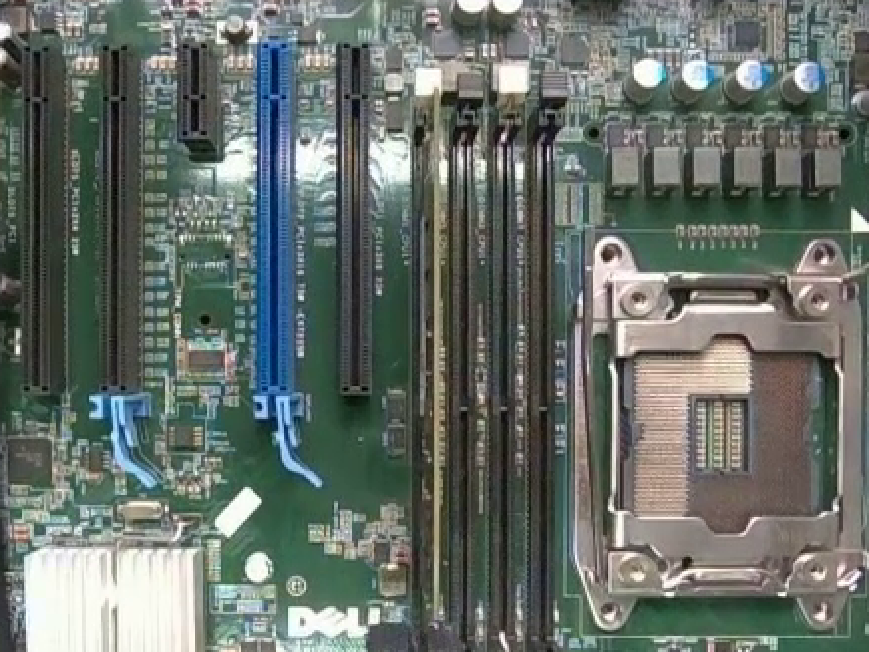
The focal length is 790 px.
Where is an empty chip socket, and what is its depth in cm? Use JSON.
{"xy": [720, 424], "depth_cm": 20.7}
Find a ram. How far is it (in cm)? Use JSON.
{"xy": [428, 356], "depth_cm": 20.8}
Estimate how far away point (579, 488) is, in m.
0.208
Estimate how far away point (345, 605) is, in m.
0.210
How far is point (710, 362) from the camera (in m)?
0.206
